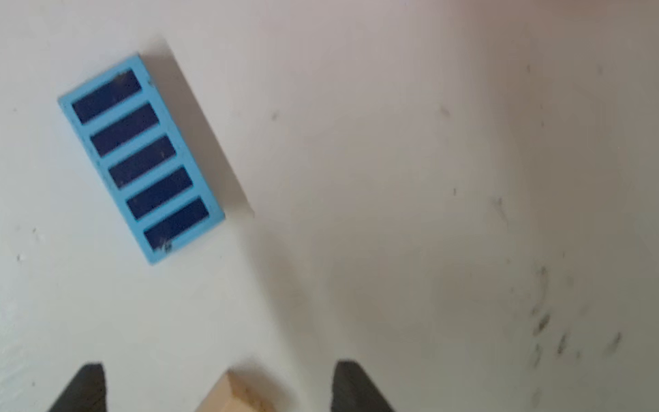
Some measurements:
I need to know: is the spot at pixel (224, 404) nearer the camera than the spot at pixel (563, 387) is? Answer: yes
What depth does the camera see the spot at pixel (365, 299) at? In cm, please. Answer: 20.2 centimetres
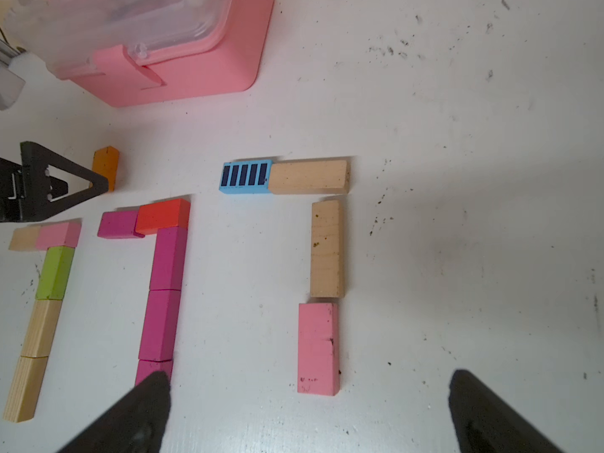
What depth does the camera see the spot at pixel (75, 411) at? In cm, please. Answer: 29.4 centimetres
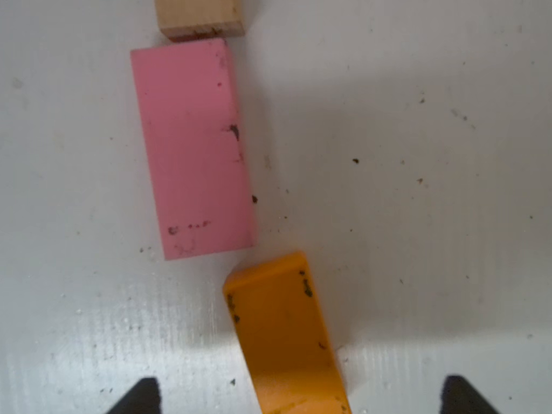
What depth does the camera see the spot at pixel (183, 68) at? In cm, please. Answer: 11.3 centimetres
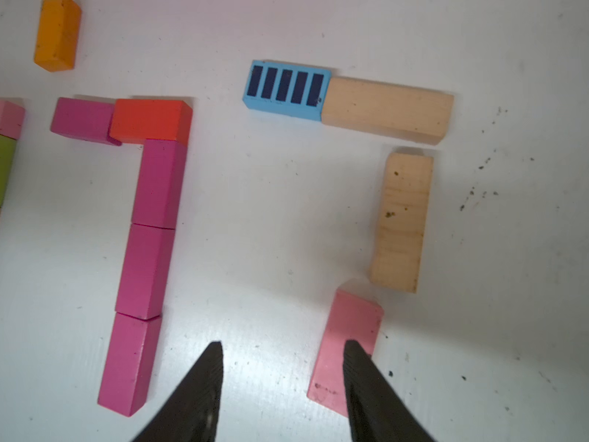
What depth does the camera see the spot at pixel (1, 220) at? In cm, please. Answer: 21.3 centimetres
